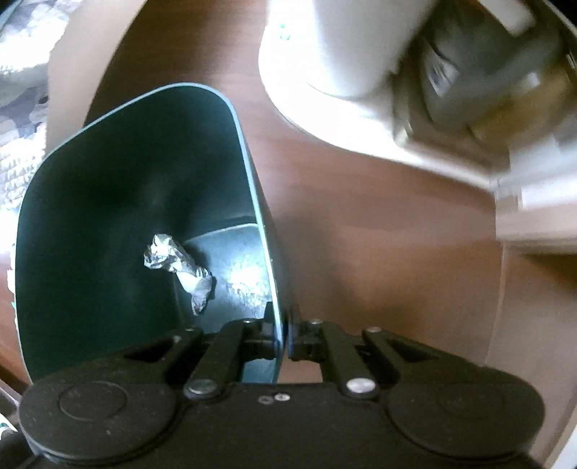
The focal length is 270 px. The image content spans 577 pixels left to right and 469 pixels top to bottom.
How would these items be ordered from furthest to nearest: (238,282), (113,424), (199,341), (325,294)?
(325,294) → (238,282) → (199,341) → (113,424)

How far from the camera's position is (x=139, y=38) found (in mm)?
345

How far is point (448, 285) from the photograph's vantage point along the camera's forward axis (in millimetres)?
384

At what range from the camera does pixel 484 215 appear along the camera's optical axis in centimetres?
38.9

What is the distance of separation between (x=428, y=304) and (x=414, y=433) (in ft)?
1.35

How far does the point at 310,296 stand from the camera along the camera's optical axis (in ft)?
1.21

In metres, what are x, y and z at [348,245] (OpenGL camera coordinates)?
(0.102, 0.008, -0.372)

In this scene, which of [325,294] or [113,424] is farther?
[325,294]

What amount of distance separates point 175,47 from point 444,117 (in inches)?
17.38

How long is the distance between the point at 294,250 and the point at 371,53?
0.28m

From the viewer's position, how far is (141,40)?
0.35 meters

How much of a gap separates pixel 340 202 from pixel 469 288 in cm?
28.5

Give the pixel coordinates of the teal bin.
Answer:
(108, 187)

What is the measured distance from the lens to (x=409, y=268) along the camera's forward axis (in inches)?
14.95

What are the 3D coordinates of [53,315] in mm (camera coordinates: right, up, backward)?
(-173, -50, -155)

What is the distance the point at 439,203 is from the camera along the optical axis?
0.38m

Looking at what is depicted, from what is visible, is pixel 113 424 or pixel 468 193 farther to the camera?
pixel 468 193

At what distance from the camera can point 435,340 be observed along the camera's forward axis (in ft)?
1.25
